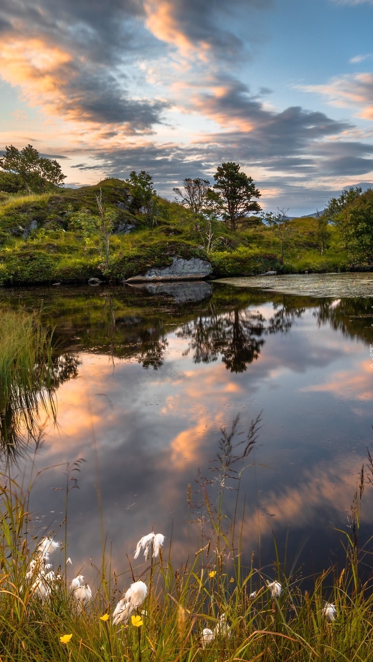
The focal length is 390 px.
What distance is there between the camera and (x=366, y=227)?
31528 mm

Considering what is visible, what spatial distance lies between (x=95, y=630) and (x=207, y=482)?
2659mm

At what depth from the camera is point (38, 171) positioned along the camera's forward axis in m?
52.9

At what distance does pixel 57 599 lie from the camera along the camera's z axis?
2.14 metres

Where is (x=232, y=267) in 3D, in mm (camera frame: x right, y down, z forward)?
(3831, -5293, 32678)

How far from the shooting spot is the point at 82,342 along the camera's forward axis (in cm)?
1184

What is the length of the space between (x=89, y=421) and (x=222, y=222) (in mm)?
40173

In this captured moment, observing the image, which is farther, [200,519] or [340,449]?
[340,449]

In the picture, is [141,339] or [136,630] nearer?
[136,630]

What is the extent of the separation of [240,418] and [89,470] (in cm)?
252

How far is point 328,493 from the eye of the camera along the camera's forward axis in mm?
4166

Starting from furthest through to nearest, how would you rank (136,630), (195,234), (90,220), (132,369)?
(195,234) > (90,220) > (132,369) > (136,630)

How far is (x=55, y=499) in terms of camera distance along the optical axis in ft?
13.9

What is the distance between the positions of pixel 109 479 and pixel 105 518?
0.77 m

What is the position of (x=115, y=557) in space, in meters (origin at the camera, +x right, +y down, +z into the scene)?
(-0.60, 1.91, 3.28)

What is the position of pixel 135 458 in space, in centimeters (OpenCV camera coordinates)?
(-66, 167, 510)

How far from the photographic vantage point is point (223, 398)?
720 centimetres

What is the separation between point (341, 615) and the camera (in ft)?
6.58

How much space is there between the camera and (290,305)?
58.8ft

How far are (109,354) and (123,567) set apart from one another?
7655mm

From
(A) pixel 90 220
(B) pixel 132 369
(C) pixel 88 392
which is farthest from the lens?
(A) pixel 90 220

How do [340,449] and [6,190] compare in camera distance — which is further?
[6,190]

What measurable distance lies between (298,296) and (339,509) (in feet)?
58.1
